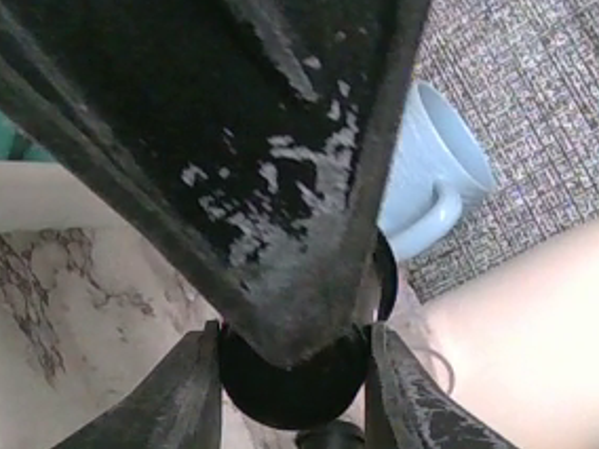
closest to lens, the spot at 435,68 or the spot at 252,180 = spot at 252,180
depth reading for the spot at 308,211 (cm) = 9.1
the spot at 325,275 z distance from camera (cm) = 9.7
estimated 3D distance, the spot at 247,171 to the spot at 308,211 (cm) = 0.9
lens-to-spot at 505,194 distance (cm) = 62.7
